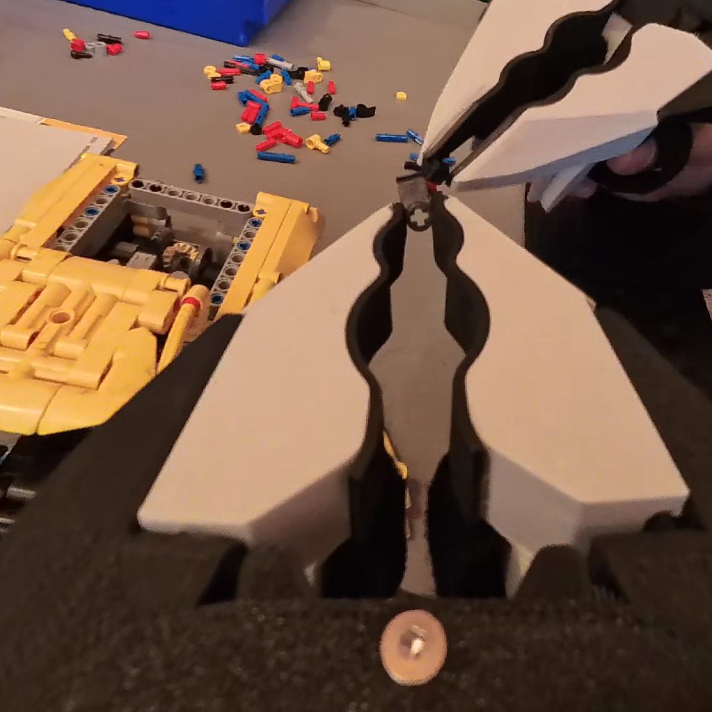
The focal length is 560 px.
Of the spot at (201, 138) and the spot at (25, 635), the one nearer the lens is the spot at (25, 635).
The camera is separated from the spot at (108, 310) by 189 millimeters.
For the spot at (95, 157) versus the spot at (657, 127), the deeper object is the spot at (95, 157).
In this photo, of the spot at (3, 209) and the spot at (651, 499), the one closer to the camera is the spot at (651, 499).
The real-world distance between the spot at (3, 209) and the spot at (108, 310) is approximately 158 millimeters.
